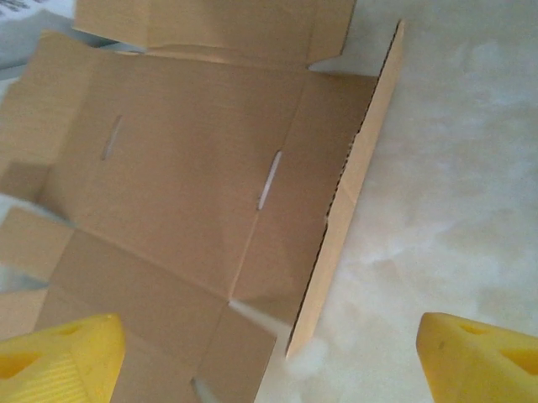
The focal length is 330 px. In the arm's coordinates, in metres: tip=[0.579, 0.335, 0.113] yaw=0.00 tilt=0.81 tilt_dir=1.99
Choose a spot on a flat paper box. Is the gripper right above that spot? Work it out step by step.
Flat paper box: pixel (193, 168)
Spot straight below the gripper: (338, 314)
Offset right in the image ≈ -0.092 m
Offset up in the image ≈ 0.095 m
Image right, in the arm's axes = (cos(yaw), sin(yaw)) = (cos(0.00), sin(0.00)) = (1.000, 0.000)
Image up, in the arm's axes = (-sin(yaw), cos(yaw)) = (0.000, 1.000)
Move = offset right × image right + offset up × image up = -0.092 × (1.000, 0.000) + 0.095 × (0.000, 1.000) = (-0.092, 0.095) m
Target = tip + move = (0.579, 0.335) + (-0.092, 0.095) = (0.487, 0.430) m
Distance to move = √((-0.092)² + 0.095²) = 0.132 m
Lined up (within 0.02 m)? 0.132 ≥ 0.02, so no
